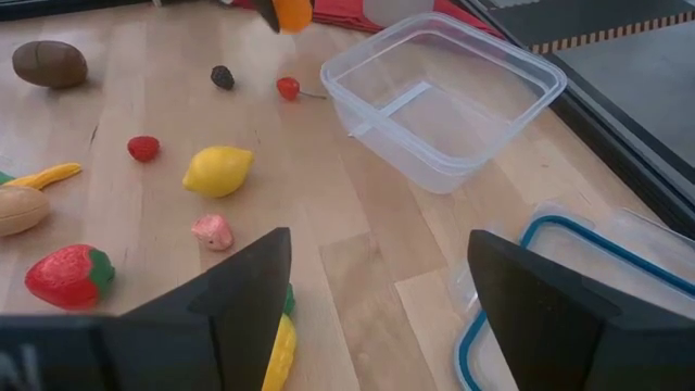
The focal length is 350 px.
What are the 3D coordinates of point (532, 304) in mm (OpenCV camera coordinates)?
(40, 24, 76)

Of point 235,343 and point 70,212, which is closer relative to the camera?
point 235,343

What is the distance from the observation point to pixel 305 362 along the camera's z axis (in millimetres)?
239

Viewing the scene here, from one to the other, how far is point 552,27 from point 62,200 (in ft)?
7.831

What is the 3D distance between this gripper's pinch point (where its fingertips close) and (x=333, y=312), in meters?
0.166

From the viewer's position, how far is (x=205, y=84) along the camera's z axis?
1.370 ft

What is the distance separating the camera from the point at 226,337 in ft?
0.206

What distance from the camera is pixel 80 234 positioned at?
29.8 centimetres

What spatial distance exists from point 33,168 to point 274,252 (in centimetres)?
38.6

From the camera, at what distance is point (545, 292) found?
71mm

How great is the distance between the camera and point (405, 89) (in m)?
0.409

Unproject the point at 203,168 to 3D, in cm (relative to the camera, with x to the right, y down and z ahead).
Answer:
(-11.9, -2.0, 29.3)

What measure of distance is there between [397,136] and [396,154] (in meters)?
0.038

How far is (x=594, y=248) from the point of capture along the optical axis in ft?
0.935

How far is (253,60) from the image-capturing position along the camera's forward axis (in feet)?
1.460

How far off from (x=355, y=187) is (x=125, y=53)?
36.9cm

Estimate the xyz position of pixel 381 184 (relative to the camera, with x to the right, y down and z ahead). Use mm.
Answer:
(32, -8, 328)

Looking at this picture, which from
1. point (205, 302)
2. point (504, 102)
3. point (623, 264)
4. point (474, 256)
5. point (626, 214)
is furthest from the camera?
point (504, 102)

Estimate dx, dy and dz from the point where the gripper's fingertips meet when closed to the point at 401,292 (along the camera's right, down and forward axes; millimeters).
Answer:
(31, 57, 158)

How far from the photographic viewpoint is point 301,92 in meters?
0.406

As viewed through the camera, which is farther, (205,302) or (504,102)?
(504,102)

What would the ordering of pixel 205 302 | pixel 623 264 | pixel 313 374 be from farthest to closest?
pixel 623 264, pixel 313 374, pixel 205 302

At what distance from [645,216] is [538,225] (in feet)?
0.328

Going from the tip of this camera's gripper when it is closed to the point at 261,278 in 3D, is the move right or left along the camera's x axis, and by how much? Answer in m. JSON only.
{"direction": "left", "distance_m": 0.030}

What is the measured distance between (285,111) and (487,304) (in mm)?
334

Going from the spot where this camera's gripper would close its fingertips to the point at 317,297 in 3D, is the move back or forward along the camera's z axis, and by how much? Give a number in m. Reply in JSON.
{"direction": "forward", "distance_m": 0.156}
